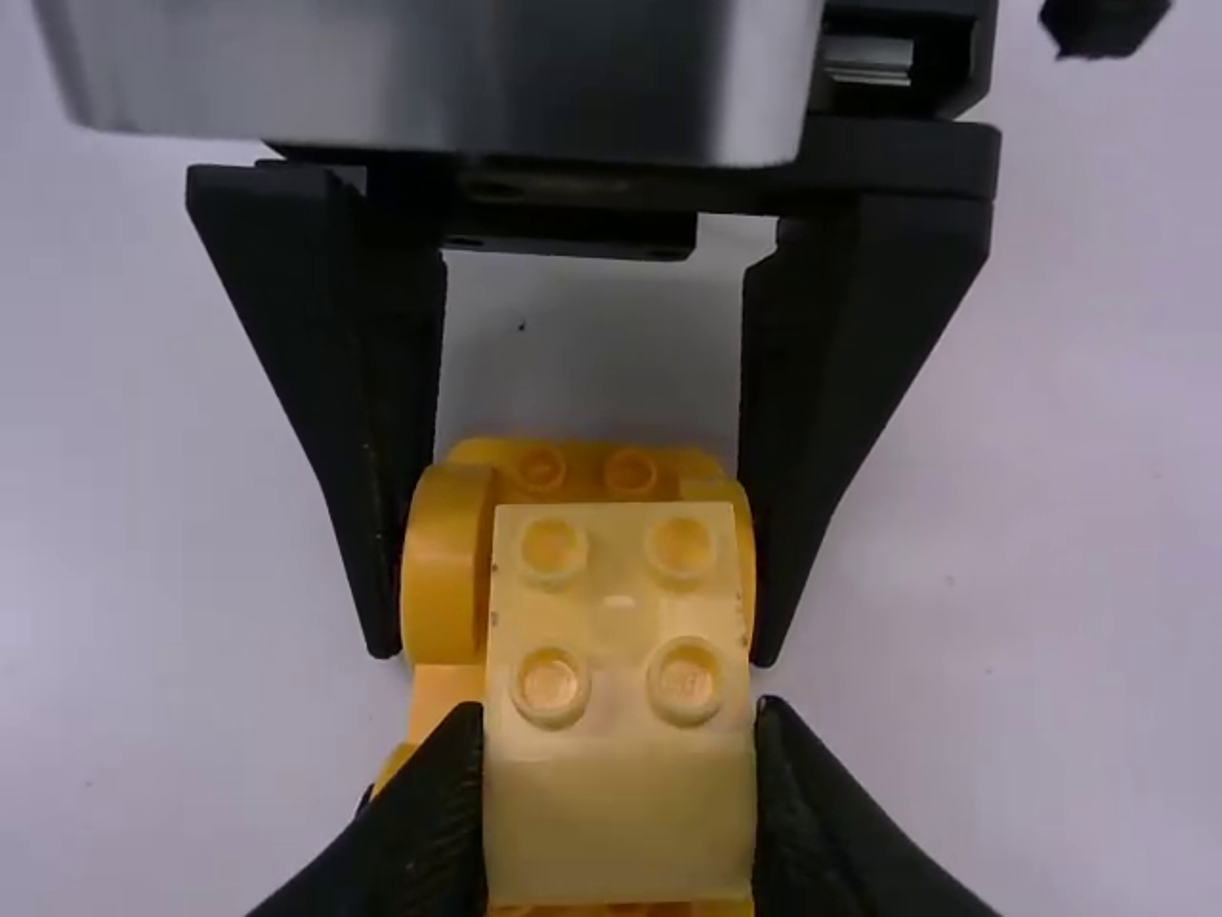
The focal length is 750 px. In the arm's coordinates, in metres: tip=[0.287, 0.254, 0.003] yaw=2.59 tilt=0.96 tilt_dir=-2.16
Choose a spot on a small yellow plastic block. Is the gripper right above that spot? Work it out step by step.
Small yellow plastic block: pixel (617, 696)
Where the gripper would land: (618, 741)
Error right in the picture ≈ 0.000 m
Error up in the picture ≈ 0.004 m
Picture right, in the arm's axes = (cos(yaw), sin(yaw)) = (cos(2.59), sin(2.59)) = (-0.852, 0.524)
Picture up, in the arm's axes = (-sin(yaw), cos(yaw)) = (-0.524, -0.852)
Move = error right × picture right + error up × picture up = 0.000 × (-0.852, 0.524) + 0.004 × (-0.524, -0.852) = (-0.002, -0.003) m
Target = tip + move = (0.287, 0.254) + (-0.002, -0.003) = (0.285, 0.251) m
Length of the move = √((-0.002)² + (-0.003)²) = 0.004 m
Lined up (within 0.02 m)? 0.004 < 0.02, so yes
